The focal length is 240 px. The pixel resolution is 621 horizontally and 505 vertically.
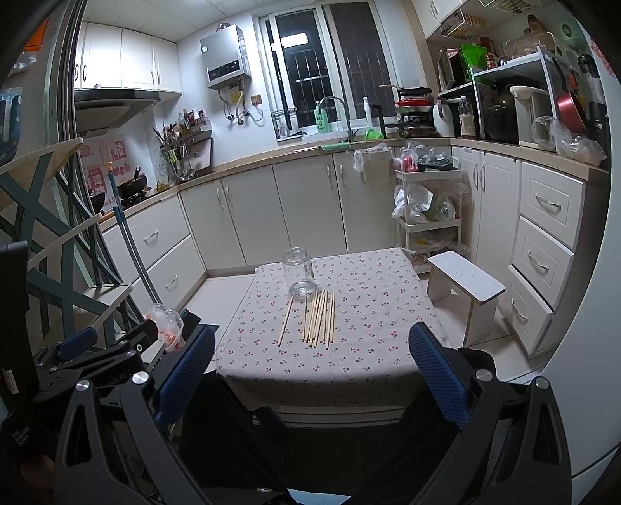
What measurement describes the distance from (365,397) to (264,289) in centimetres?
46.6

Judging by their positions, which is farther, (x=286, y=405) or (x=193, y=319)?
(x=193, y=319)

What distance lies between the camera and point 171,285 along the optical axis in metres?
1.396

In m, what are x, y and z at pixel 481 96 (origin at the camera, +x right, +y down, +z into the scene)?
(0.978, -0.950, 0.867)

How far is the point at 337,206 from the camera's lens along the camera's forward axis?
146.9 centimetres

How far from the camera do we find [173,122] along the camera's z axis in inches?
67.12

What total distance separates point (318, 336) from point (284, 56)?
2214mm

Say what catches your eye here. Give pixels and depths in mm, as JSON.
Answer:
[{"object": "small white stool", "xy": [466, 284], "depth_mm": 816}, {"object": "chopsticks", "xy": [320, 319], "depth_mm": 589}]

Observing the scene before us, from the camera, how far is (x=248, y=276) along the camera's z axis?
69.63 inches

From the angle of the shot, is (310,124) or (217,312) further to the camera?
(310,124)

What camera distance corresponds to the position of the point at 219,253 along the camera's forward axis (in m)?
1.740

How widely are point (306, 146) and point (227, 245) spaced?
975mm

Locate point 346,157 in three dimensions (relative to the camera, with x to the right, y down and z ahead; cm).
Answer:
(19.8, -60.3, 130.3)

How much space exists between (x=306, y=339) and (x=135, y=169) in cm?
210.8

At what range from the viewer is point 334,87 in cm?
162.6

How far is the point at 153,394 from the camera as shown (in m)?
0.062

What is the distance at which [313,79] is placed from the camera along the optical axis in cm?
161.4
